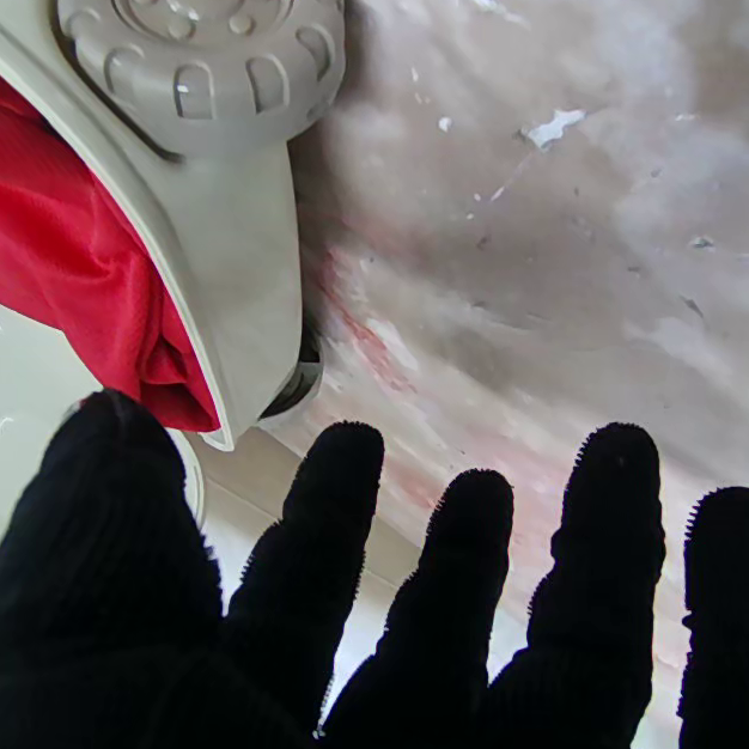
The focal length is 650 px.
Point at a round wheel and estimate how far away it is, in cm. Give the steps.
Location: (205, 46)
Opposite edges: (72, 60), (346, 60)
Size in the image = 346 - 72 = 274 px
Physical size ≈ 5.4 cm
Distance = focal length × physical size / size in the image = 650 × 5.4 / 274 = 12.8 cm
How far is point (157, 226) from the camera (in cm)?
13.6
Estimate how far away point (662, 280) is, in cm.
14.4
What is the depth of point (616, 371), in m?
0.173
